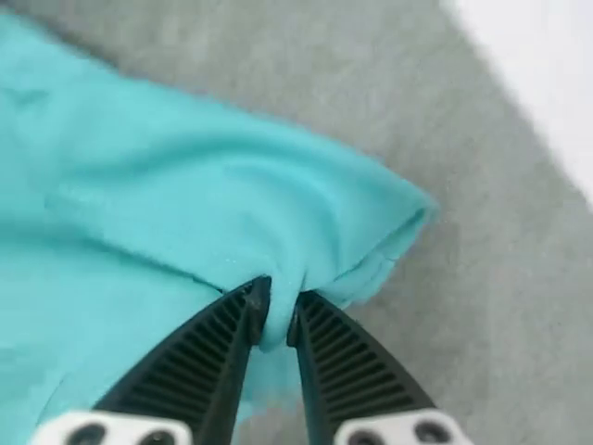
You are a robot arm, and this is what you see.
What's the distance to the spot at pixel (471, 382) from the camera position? It's roughly 24.4 centimeters from the lens.
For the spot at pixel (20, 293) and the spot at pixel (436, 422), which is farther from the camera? It's the spot at pixel (20, 293).
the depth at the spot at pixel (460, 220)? Around 24.3 centimeters.
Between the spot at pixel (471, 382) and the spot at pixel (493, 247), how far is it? approx 8.0 centimeters
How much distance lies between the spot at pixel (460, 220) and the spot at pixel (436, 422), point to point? The distance is about 18.3 centimeters.
